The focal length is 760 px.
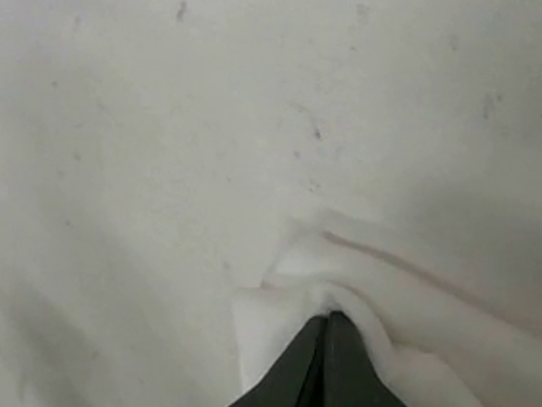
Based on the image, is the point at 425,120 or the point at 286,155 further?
the point at 286,155

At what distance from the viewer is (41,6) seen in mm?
244

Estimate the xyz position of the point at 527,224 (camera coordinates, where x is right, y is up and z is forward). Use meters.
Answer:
(0.041, -0.003, 0.119)

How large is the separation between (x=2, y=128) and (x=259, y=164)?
0.15m

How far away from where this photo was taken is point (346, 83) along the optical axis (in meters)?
0.15

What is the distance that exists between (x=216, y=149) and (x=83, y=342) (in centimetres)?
11.0

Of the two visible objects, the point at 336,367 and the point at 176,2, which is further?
the point at 176,2

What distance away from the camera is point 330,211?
15.5cm

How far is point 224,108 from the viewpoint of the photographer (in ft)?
0.58

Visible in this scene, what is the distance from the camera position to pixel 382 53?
5.41 inches

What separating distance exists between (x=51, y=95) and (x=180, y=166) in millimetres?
73

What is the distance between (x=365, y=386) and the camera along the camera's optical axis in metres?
0.10

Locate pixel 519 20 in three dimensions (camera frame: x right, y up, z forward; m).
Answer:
(0.038, 0.028, 0.115)

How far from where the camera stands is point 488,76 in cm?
12.0

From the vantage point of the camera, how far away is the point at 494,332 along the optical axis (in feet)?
0.41

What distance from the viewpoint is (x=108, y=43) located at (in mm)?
214

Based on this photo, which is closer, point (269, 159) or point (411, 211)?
point (411, 211)

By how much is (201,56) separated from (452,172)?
0.08 m

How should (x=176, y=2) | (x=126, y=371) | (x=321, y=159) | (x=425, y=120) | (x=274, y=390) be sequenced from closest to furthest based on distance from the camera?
1. (x=274, y=390)
2. (x=425, y=120)
3. (x=321, y=159)
4. (x=176, y=2)
5. (x=126, y=371)

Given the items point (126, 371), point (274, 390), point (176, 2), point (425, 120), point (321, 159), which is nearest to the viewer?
point (274, 390)

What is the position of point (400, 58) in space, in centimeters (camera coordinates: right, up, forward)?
(2.3, 2.6, 13.4)

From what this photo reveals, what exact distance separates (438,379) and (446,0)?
6.6 centimetres

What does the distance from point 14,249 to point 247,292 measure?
14.7 centimetres
